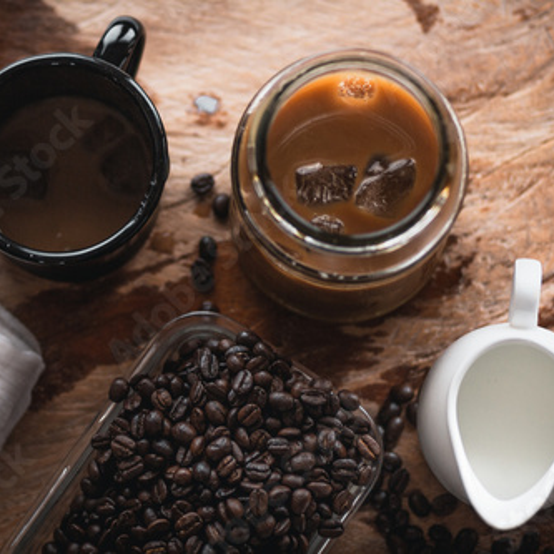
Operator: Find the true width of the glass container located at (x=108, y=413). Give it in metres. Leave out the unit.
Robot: 0.108
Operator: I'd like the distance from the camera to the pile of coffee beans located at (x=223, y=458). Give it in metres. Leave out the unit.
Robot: 0.503
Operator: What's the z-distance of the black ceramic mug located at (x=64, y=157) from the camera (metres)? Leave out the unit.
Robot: 0.525
